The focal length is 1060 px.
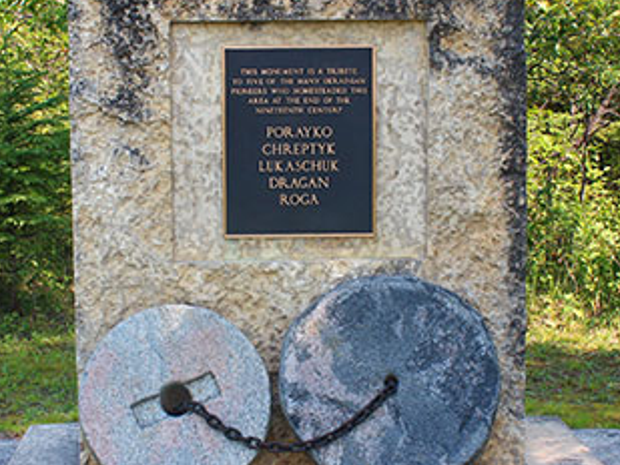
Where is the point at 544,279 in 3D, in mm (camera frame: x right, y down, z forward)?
(1906, 384, 8617)

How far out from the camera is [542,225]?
876 centimetres

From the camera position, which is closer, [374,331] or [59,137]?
[374,331]

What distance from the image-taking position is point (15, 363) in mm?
7214

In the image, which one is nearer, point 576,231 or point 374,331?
point 374,331

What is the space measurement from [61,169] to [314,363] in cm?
493

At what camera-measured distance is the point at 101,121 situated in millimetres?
4168

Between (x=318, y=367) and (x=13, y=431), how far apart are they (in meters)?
2.42

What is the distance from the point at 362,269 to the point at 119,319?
991mm

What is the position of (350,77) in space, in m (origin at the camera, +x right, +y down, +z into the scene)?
(0.16, -0.62, 4.26)

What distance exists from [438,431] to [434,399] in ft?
0.39

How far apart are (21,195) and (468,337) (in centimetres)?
480

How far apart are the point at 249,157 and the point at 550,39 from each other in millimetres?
6098

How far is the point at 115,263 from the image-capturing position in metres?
4.19

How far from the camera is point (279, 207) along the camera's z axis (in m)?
4.26

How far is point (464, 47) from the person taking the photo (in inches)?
167

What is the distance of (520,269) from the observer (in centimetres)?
425

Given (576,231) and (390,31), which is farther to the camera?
(576,231)

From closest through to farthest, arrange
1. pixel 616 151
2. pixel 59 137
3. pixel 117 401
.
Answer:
pixel 117 401
pixel 59 137
pixel 616 151

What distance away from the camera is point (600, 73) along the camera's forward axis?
11.3 meters

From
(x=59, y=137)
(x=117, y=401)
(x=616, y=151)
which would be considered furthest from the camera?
(x=616, y=151)

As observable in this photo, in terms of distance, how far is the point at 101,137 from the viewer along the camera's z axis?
164 inches

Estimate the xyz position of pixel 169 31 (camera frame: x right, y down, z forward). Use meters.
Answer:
(-0.55, -0.79, 4.19)
